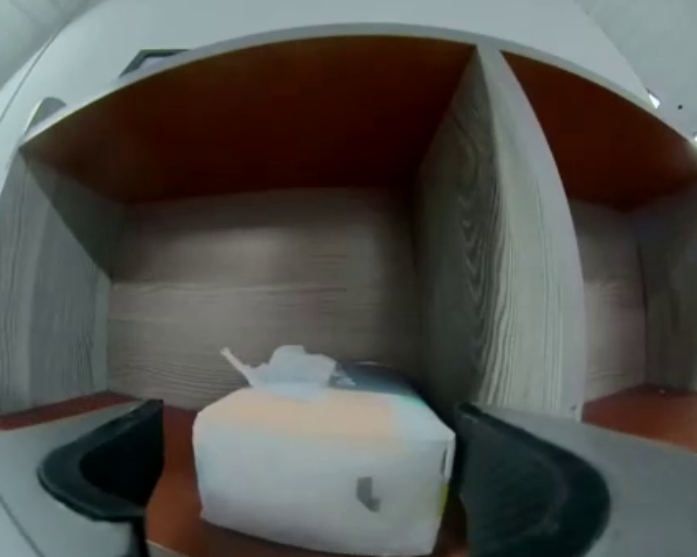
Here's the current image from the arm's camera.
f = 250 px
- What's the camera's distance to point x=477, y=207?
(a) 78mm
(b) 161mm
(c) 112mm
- c
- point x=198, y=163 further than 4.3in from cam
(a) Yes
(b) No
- a
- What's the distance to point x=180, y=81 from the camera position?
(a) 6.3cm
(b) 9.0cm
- b
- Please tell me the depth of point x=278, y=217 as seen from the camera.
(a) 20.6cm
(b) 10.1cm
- a
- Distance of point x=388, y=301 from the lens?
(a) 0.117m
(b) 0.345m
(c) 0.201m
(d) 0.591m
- c
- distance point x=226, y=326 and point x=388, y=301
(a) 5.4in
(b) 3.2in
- a
